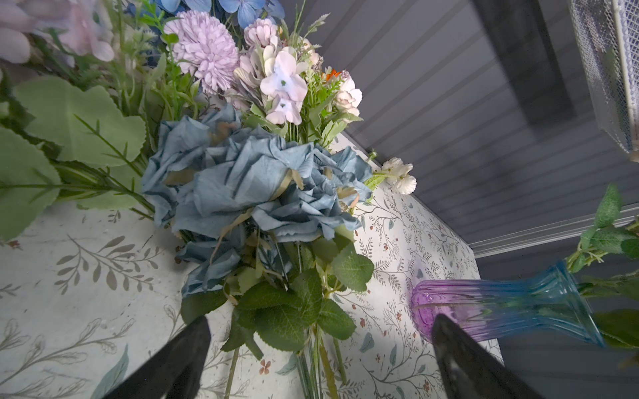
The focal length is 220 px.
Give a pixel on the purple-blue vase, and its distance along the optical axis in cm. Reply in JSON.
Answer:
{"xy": [501, 308], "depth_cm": 32.3}

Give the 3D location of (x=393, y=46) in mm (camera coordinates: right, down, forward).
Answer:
(128, -249, 388)

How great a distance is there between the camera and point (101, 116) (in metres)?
0.127

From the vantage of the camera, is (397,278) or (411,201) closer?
(397,278)

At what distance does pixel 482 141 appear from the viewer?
0.503 meters

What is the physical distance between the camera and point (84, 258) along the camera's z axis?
167 mm

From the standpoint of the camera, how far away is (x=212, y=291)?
0.173m

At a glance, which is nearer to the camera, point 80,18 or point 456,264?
point 80,18

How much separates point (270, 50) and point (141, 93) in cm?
10.2

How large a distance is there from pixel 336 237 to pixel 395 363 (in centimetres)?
28.1

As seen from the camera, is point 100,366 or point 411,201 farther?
point 411,201

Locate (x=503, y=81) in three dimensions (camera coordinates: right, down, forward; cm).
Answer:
(33.3, -20.1, 40.6)

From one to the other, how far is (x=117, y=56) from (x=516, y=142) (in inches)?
26.20

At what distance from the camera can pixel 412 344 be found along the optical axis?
0.379 m

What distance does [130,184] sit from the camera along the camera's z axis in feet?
0.521

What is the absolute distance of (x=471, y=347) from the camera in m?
0.074

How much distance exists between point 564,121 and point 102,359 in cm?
74.5

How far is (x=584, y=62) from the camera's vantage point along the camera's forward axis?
325mm
